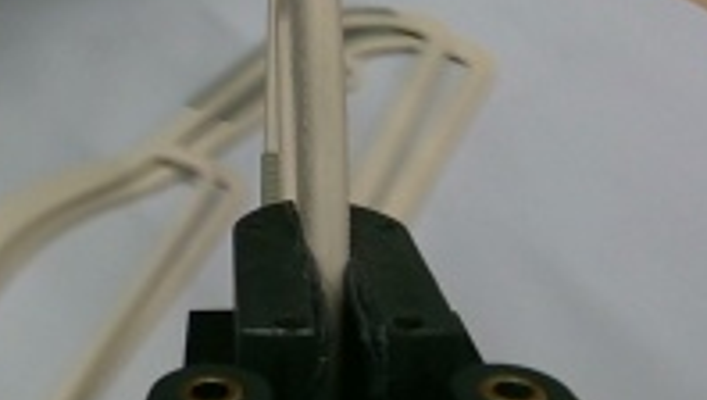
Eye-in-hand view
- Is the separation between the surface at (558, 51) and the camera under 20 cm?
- no
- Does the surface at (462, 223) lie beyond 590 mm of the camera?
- no
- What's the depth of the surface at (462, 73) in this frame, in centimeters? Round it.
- 36 cm
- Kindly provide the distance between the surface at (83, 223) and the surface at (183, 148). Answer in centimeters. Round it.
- 5 cm
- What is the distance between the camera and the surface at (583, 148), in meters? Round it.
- 0.34 m
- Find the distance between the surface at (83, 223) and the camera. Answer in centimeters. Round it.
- 27 cm
